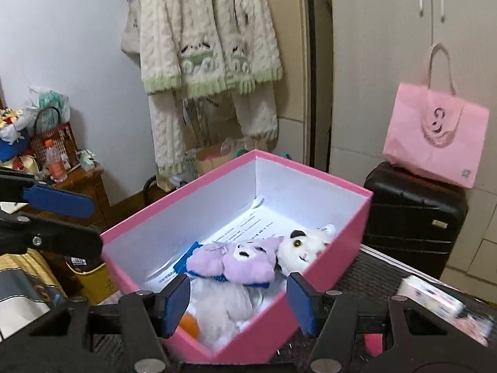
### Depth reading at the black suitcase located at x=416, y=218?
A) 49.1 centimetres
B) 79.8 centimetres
B

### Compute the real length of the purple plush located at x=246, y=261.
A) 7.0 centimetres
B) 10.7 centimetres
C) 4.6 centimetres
B

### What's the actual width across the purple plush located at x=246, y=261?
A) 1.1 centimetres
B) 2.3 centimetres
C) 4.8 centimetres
C

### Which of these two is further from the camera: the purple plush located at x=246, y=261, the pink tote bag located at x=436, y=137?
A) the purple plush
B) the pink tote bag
B

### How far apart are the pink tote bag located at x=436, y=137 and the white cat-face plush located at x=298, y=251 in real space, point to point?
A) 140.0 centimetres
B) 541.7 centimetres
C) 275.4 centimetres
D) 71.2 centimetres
D

